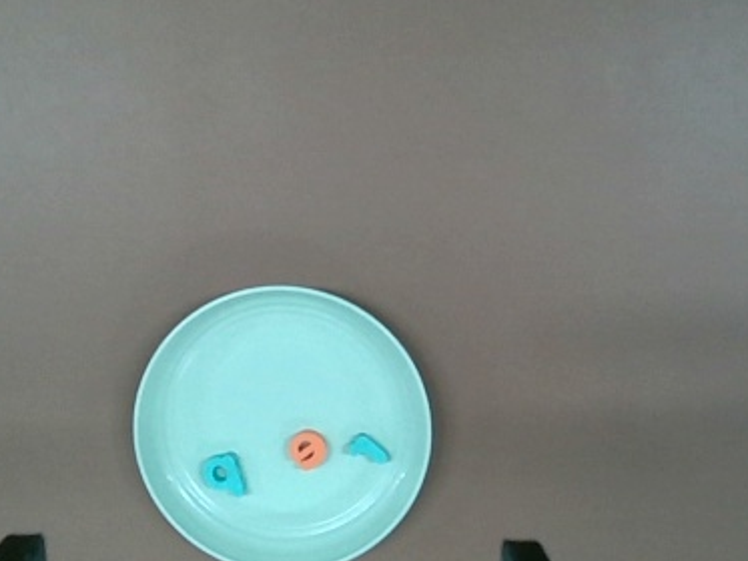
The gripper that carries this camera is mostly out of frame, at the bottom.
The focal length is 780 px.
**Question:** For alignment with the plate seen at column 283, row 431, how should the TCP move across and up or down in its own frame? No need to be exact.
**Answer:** left 19 mm, down 90 mm

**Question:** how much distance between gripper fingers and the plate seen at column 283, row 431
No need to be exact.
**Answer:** 373 mm

